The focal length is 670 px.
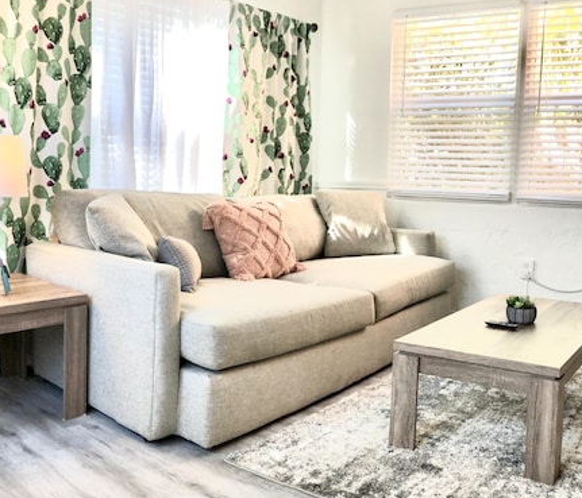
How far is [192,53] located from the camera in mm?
3902

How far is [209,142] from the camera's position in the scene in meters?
4.10

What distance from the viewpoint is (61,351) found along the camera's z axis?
2.91 m

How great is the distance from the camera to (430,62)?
461 centimetres

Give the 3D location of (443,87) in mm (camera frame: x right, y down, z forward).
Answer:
(1019, -1086, 4573)

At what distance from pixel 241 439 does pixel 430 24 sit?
3.23m

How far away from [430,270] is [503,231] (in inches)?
32.3

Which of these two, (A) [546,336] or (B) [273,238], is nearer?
(A) [546,336]

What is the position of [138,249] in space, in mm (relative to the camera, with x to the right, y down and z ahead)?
(-634, 0, 2770)

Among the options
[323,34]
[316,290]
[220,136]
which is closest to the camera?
[316,290]

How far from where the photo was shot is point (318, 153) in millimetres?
5098

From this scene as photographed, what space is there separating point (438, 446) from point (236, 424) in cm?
76

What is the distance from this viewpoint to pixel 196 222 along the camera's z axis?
341 cm

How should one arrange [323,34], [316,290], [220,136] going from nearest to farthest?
1. [316,290]
2. [220,136]
3. [323,34]

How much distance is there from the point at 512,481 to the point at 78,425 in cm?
160

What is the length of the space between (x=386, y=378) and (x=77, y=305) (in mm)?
1565

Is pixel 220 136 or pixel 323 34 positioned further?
pixel 323 34

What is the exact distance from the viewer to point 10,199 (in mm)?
3100

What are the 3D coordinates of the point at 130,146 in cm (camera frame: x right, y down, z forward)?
(-86, -55, 356)

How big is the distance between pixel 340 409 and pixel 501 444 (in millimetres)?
657

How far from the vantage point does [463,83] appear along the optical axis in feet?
14.8

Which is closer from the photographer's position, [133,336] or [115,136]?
[133,336]

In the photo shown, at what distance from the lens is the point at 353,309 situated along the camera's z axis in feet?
10.0
